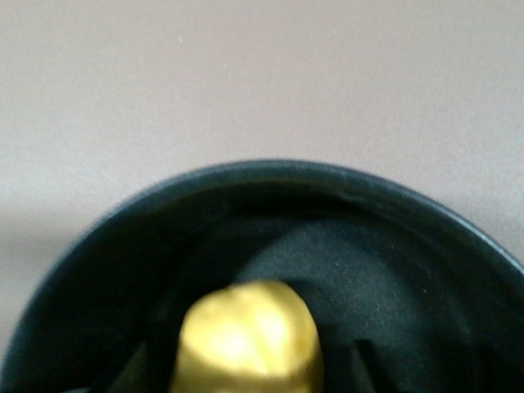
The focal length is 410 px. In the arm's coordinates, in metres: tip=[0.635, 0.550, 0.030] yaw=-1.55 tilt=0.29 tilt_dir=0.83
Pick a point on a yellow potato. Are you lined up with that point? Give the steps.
Yellow potato: pixel (246, 373)
Spot straight below the gripper: (249, 353)
Error right in the picture ≈ 0.003 m
Error up in the picture ≈ -0.002 m
Picture right, in the arm's axes = (cos(yaw), sin(yaw)) = (cos(-1.55), sin(-1.55)) = (0.021, -1.000)
Picture up, in the arm's axes = (-sin(yaw), cos(yaw)) = (1.000, 0.021)
Move = error right * picture right + error up * picture up = 0.003 * (0.021, -1.000) + (-0.002) * (1.000, 0.021) = (-0.002, -0.003) m
Goal = tip + move = (0.635, 0.550) + (-0.002, -0.003) = (0.633, 0.547) m
Distance to move = sqrt((-0.002)^2 + (-0.003)^2) = 0.004 m
Lined up (within 0.02 m)? 0.004 < 0.02, so yes
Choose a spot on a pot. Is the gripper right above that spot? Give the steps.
Pot: pixel (422, 298)
Spot straight below the gripper: (249, 353)
Error right in the picture ≈ 0.070 m
Error up in the picture ≈ 0.019 m
Picture right, in the arm's axes = (cos(yaw), sin(yaw)) = (cos(-1.55), sin(-1.55)) = (0.021, -1.000)
Picture up, in the arm's axes = (-sin(yaw), cos(yaw)) = (1.000, 0.021)
Move = error right * picture right + error up * picture up = 0.070 * (0.021, -1.000) + 0.019 * (1.000, 0.021) = (0.020, -0.070) m
Goal = tip + move = (0.635, 0.550) + (0.020, -0.070) = (0.655, 0.480) m
Distance to move = sqrt(0.020^2 + (-0.070)^2) = 0.073 m
Lined up (within 0.02 m)? 0.073 >= 0.02, so no
